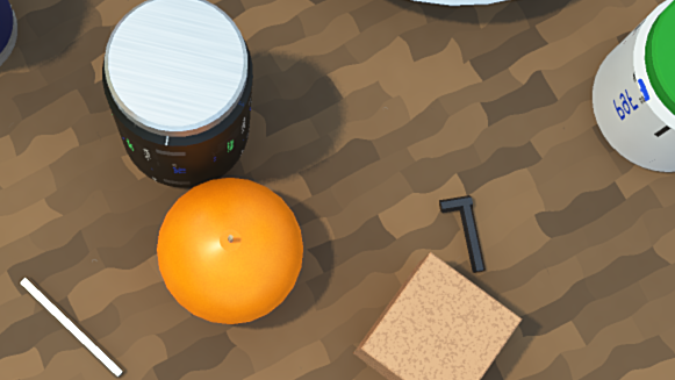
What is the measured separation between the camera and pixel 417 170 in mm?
703

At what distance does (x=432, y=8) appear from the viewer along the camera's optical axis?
2.372 feet

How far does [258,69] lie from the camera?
0.71 metres

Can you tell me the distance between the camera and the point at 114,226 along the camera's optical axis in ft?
2.23

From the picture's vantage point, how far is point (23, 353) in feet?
2.17

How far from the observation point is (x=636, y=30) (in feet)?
2.16

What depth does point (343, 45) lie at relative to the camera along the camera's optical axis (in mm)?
714

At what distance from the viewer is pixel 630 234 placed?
707 millimetres

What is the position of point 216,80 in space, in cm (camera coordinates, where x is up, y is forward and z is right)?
(5.2, 56.8, -5.7)

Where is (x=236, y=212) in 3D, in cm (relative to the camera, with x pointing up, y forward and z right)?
(-1.1, 61.8, -5.2)

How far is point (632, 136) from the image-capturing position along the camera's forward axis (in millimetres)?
679
